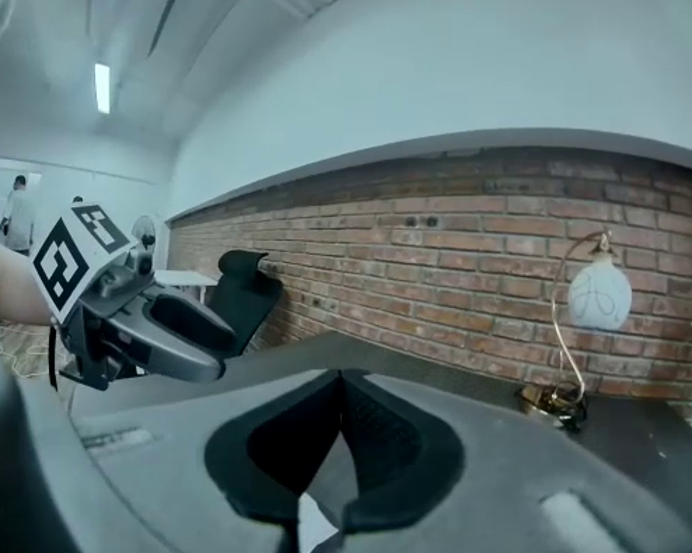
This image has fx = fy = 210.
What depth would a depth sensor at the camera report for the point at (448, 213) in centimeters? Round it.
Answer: 62 cm
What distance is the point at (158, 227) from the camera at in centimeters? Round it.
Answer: 304 cm
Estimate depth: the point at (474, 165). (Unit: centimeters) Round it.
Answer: 57 cm
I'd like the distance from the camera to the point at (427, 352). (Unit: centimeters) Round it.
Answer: 66 cm
